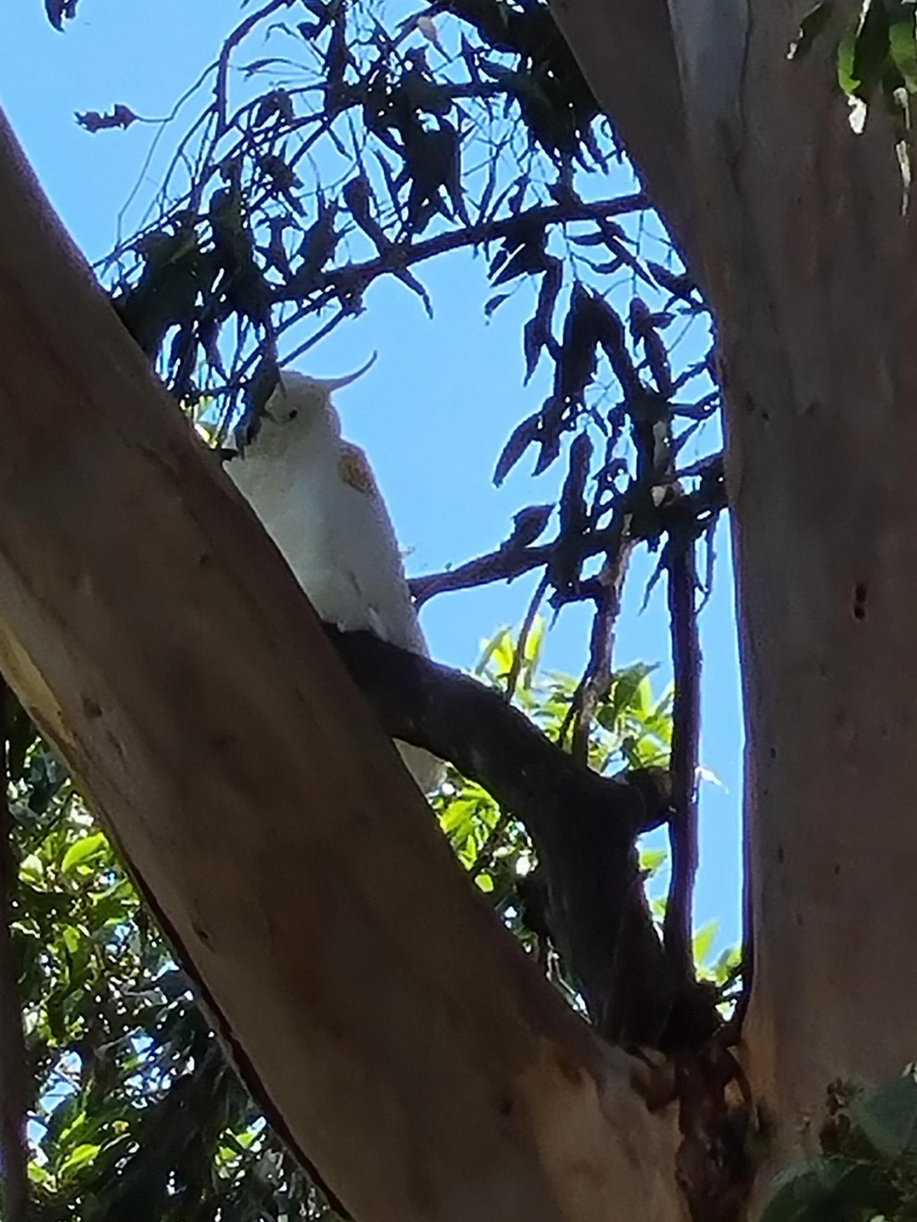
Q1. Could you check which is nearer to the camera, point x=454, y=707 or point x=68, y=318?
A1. point x=68, y=318

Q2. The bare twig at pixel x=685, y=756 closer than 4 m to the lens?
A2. yes

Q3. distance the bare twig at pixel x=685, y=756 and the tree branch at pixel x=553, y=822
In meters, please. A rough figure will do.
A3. 0.2 m

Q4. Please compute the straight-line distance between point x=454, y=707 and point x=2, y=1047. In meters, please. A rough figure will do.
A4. 0.6 m

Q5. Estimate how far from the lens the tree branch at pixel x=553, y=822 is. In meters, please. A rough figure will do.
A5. 2.8 m

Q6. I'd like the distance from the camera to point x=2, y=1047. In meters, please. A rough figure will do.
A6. 2.9 m

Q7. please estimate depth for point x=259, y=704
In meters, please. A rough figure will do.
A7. 2.5 m

